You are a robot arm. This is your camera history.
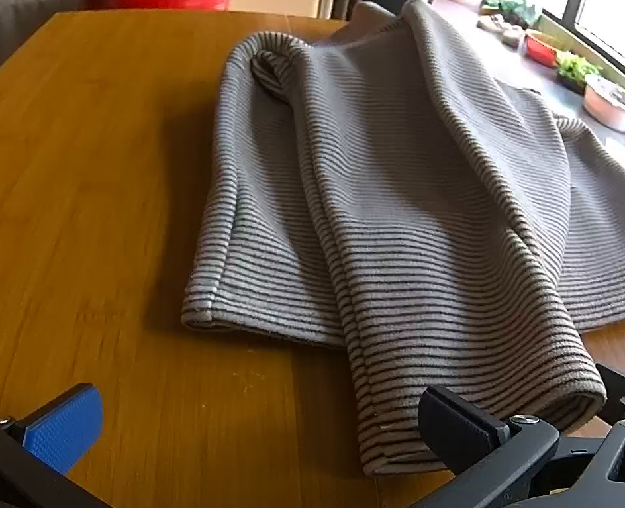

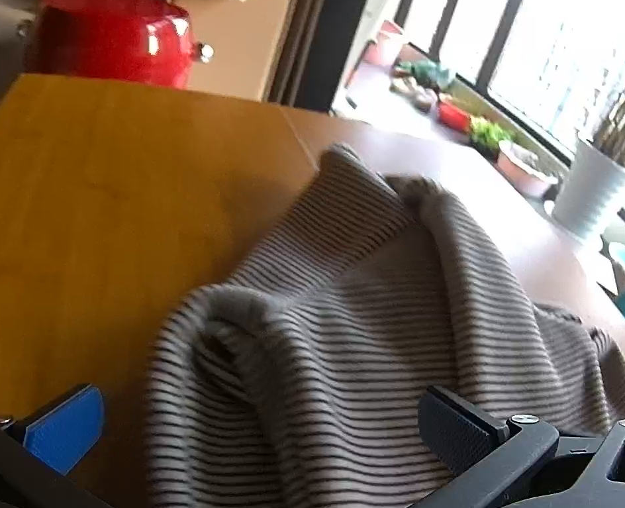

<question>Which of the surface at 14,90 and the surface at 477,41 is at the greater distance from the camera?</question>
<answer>surface at 477,41</answer>
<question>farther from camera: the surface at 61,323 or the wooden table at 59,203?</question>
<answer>wooden table at 59,203</answer>
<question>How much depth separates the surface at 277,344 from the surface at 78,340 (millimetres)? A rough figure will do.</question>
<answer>28</answer>
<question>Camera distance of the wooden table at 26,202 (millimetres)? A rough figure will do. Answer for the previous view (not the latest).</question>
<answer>230</answer>
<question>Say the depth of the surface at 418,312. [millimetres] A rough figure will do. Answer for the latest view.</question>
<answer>212</answer>
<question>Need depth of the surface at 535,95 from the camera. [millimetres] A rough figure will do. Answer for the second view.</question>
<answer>2604</answer>
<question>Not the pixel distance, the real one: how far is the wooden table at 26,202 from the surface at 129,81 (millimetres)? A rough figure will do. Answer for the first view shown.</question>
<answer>154</answer>
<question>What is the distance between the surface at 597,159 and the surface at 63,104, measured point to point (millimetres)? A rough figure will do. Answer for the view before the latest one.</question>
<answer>408</answer>
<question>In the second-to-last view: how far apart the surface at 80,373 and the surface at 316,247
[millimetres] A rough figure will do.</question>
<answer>115</answer>
